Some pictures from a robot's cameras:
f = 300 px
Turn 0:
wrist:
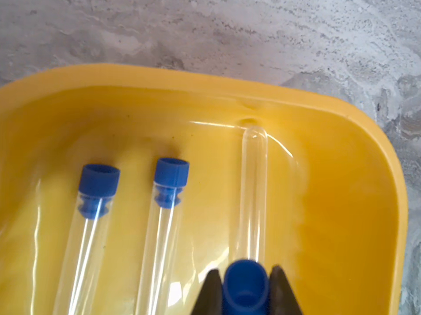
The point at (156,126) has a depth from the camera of 148mm.
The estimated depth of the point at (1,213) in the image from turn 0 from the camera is 125mm.
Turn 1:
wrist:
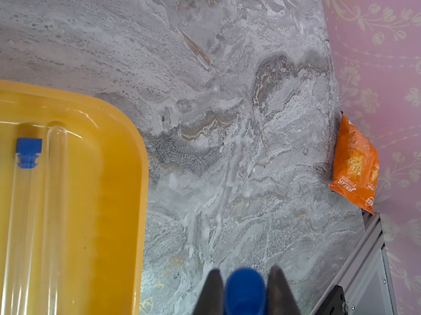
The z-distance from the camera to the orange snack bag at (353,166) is 493mm.
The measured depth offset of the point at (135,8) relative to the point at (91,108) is 80mm.
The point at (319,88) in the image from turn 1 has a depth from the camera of 501mm.
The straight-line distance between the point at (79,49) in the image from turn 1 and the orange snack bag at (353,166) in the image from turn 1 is 438mm.
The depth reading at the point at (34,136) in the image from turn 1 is 241mm.
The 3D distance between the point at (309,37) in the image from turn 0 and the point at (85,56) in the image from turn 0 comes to 121mm.
